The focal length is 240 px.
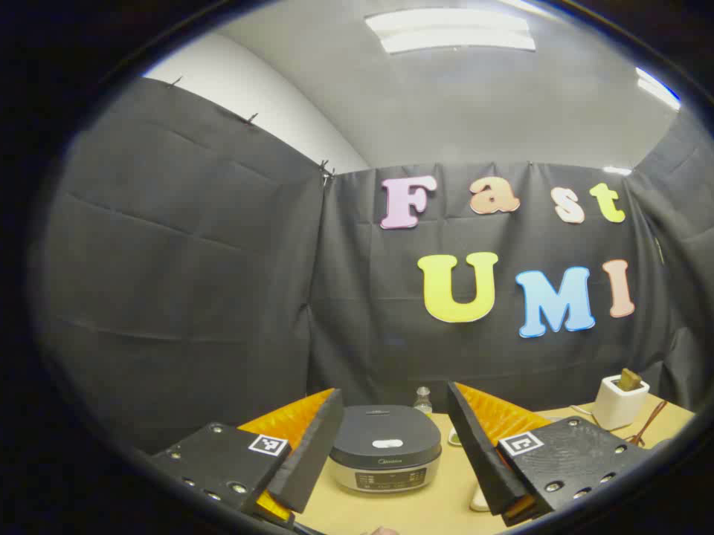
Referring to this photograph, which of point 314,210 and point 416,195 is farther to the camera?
point 314,210

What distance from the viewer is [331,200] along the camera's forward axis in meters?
1.34

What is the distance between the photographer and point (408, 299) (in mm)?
993

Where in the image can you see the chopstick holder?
[619, 401]

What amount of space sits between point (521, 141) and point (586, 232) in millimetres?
2120

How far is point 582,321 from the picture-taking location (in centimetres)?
62.6

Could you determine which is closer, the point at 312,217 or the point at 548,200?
the point at 548,200

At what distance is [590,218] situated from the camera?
723 millimetres

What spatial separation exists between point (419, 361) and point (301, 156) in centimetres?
141.9

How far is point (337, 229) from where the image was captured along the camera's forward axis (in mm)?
1247

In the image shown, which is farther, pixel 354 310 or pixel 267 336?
pixel 354 310

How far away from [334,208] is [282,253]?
0.44 metres

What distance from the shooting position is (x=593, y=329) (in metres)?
0.59

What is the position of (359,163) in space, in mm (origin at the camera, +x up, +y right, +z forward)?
(1652, -13, 3051)

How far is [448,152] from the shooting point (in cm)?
262.1

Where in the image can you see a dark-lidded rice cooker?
[384,445]

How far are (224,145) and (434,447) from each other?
4.420 ft

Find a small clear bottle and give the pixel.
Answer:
[423, 400]

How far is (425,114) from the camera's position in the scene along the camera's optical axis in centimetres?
204.5

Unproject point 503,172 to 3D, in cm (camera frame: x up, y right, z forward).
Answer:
(61.6, 78.4, 102.9)
